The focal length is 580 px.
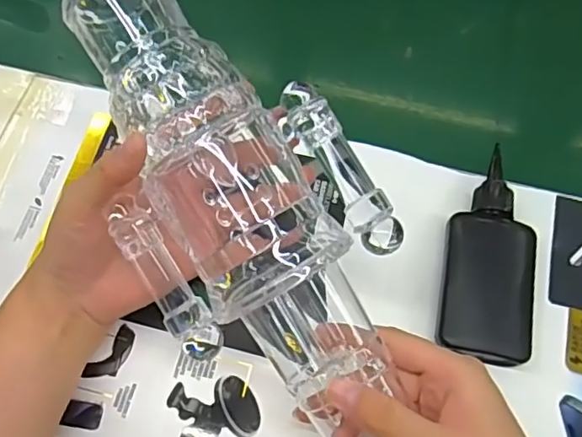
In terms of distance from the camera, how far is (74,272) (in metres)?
0.307

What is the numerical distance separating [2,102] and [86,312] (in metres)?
0.205

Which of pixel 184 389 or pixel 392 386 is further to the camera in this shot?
pixel 184 389

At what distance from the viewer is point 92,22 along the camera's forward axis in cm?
30.5

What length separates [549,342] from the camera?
1.226 feet

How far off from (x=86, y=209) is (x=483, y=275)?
0.804 ft

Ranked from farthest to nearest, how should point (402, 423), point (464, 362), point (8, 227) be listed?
point (8, 227)
point (464, 362)
point (402, 423)

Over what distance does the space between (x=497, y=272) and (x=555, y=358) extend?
6.2 centimetres

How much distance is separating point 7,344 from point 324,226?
17.9 cm

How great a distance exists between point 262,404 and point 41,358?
0.425 feet

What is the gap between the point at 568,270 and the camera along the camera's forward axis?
1.296 ft

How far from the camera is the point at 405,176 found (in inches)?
16.45

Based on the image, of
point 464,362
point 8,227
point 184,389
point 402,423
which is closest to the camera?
point 402,423

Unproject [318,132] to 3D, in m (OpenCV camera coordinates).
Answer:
(0.014, -0.044, 0.298)

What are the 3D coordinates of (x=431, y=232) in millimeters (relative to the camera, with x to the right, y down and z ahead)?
(94, 9, 396)

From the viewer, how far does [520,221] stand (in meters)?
0.389

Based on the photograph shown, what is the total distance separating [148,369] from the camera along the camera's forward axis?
0.358m

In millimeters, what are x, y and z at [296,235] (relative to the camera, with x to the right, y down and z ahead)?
(2, 9, 298)

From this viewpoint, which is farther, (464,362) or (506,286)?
(506,286)

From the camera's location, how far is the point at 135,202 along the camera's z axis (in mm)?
296

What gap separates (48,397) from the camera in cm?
31.1

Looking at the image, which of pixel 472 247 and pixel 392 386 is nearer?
pixel 392 386

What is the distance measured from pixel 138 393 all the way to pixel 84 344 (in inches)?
1.99
